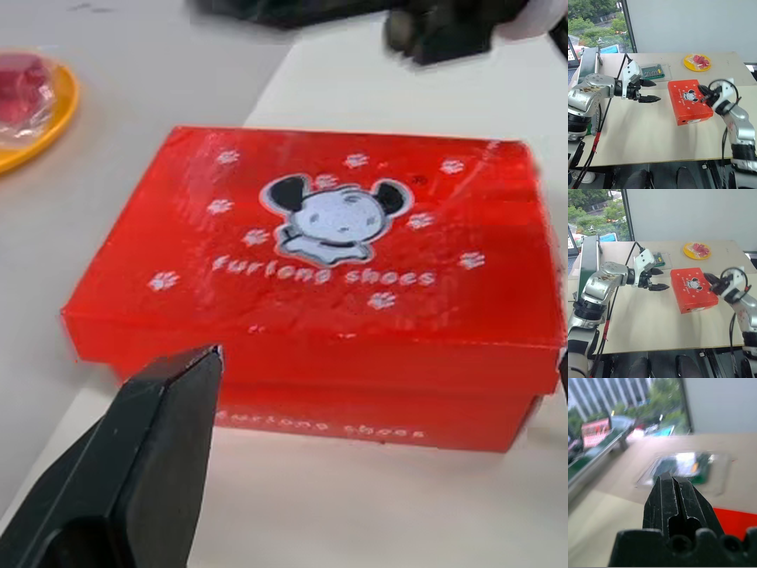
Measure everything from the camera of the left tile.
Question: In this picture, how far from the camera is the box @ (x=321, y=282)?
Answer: Maybe 22.7 cm.

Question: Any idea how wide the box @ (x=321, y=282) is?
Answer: Probably around 20.0 cm.

